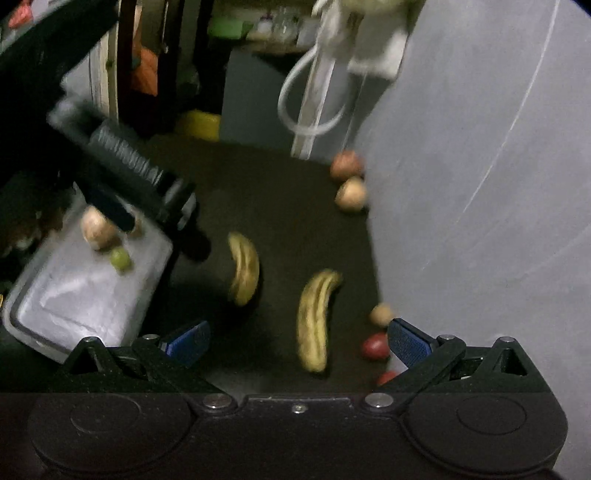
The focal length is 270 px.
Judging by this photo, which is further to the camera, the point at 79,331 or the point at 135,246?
the point at 135,246

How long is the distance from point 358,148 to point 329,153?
0.747 feet

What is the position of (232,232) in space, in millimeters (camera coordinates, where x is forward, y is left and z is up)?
(374, 92, 31)

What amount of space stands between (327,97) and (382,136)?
0.338 meters

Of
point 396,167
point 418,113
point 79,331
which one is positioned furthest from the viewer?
point 396,167

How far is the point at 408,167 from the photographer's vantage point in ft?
1.099

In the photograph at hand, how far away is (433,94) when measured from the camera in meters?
0.275

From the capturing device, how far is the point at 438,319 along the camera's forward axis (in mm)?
222

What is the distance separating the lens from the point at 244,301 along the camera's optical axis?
28.7 cm

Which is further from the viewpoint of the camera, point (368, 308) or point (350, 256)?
point (350, 256)

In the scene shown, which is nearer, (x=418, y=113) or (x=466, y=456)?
(x=466, y=456)

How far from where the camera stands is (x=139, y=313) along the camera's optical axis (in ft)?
0.810

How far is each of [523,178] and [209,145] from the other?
54.8 cm

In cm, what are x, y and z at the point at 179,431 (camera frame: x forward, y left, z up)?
(4.3, 2.3, -3.5)

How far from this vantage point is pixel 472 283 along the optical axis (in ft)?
0.613

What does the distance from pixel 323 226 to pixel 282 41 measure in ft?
5.815

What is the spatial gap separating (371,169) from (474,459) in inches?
20.06

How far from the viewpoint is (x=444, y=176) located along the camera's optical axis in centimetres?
24.8

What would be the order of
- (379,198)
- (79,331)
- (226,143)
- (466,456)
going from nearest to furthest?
(466,456) → (79,331) → (379,198) → (226,143)

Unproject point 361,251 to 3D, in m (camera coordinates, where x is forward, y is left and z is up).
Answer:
(0.403, -0.093, 0.005)

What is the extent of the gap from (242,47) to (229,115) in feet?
1.082

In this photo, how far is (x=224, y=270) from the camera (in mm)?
328

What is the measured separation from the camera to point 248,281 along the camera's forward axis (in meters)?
0.295
